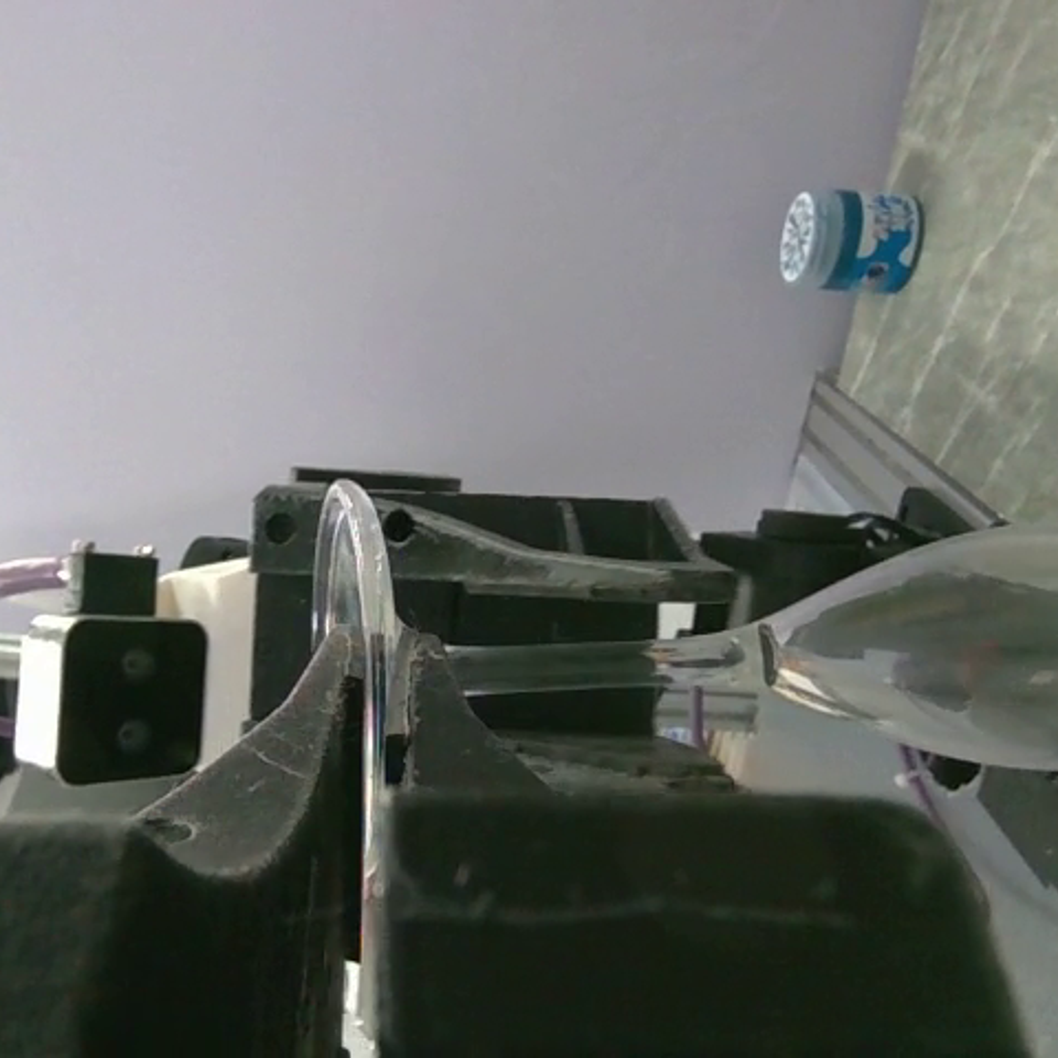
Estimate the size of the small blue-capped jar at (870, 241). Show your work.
Real span ≈ 8.4 cm
Endpoints: (783, 236), (920, 244)
Span in the image = √((920 − 783)² + (244 − 236)²) = 137 px
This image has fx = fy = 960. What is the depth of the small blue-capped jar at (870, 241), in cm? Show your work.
Depth = focal length × real span ÷ span in the image = 960 × 8.4 ÷ 137 = 58.9 cm
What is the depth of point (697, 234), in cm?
70.8
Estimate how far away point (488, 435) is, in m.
0.786
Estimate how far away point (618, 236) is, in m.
0.713
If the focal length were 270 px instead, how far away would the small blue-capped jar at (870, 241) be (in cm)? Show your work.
Depth = focal length × real span ÷ span in the image = 270 × 8.4 ÷ 137 = 16.6 cm
